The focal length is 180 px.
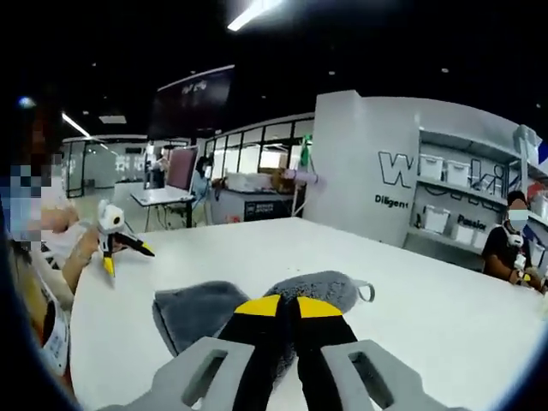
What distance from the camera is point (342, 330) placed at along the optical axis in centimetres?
6.7

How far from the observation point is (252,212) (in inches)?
95.35

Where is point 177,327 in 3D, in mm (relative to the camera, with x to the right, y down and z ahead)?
(-174, 185, 214)

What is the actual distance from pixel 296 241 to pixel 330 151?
2.27 meters

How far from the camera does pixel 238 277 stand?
0.43 metres

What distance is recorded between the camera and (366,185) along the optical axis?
2.43 metres

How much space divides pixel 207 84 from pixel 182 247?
0.73m

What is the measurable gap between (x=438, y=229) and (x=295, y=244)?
1.82 meters

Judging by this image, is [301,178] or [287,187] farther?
[287,187]

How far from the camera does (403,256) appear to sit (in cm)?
68.8

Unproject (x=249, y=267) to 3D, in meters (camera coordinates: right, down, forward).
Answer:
(-0.099, 0.153, 0.495)

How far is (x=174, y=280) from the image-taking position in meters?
0.35

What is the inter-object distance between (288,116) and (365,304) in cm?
434.7

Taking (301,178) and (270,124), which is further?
(270,124)

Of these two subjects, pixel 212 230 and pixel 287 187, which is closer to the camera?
pixel 212 230

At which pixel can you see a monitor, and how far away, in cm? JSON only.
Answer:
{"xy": [175, 175], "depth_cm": 84.1}

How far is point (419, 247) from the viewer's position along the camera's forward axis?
1.89m

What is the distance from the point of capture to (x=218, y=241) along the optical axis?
64.2 centimetres
